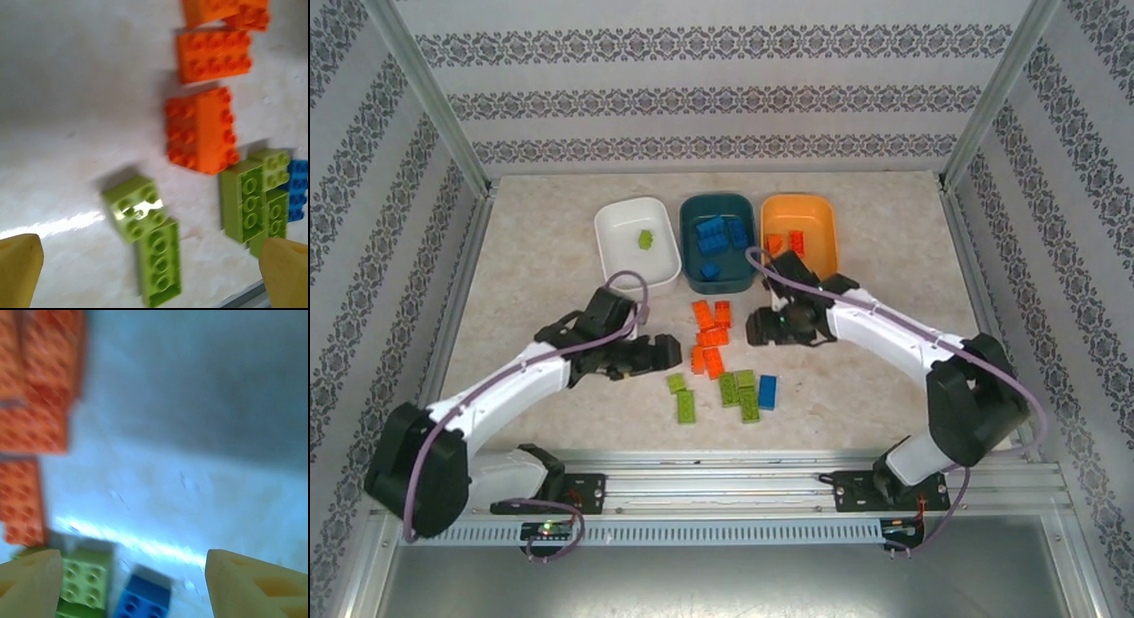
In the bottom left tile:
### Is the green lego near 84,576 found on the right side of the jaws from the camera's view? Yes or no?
no

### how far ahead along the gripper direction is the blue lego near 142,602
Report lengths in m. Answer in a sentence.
The along-axis distance from the fingertips to the blue lego near 142,602 works out to 0.04 m.

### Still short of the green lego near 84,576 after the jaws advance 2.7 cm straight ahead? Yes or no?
yes

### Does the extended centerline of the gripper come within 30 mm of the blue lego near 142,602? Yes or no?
no

